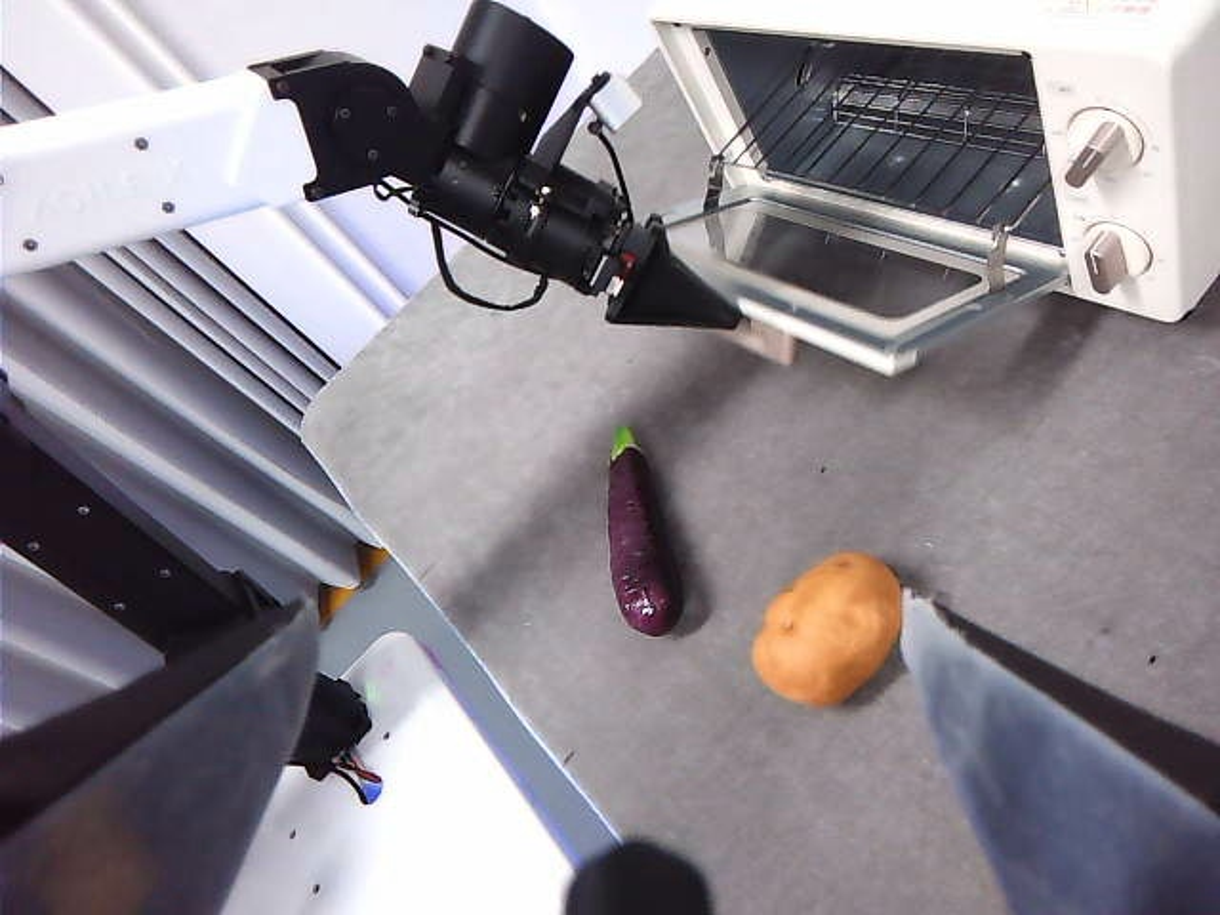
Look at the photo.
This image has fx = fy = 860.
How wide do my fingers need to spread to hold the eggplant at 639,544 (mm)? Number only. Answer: 40
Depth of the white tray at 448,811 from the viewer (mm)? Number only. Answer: 559
